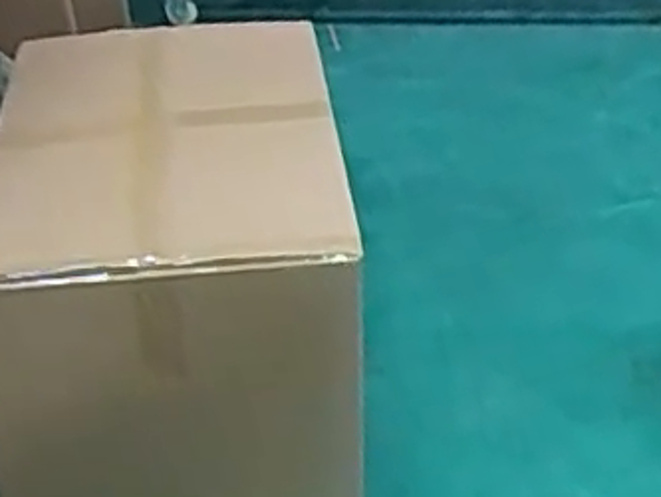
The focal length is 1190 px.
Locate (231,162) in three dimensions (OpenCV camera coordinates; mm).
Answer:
(-113, -98, 1358)

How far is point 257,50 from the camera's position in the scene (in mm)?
1530

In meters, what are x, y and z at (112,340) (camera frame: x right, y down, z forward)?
(-0.211, 0.089, 1.141)

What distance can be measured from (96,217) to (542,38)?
4.752 feet

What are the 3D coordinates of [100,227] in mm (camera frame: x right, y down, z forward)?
(-253, -23, 1298)

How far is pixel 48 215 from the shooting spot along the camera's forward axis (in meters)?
1.296

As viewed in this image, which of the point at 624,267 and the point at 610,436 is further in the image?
the point at 624,267

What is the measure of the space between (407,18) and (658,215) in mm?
842

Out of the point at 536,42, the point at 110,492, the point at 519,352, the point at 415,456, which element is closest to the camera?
the point at 110,492

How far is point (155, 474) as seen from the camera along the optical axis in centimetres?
117.3

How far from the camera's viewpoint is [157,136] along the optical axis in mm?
1358

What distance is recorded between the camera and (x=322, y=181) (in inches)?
51.20

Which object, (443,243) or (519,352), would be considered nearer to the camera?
(519,352)

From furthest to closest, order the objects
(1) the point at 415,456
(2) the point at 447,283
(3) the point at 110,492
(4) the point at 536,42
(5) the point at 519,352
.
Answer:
(4) the point at 536,42 > (2) the point at 447,283 > (5) the point at 519,352 > (1) the point at 415,456 > (3) the point at 110,492

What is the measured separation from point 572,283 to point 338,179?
22.72 inches

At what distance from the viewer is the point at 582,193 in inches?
76.60

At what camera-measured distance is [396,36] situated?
2564mm

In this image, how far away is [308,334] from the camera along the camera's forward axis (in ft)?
3.750

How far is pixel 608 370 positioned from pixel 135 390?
2.227ft

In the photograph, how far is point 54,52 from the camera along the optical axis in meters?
1.610

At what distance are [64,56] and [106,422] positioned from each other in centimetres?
64.4

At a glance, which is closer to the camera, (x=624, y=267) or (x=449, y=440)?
(x=449, y=440)

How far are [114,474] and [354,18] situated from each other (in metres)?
1.542
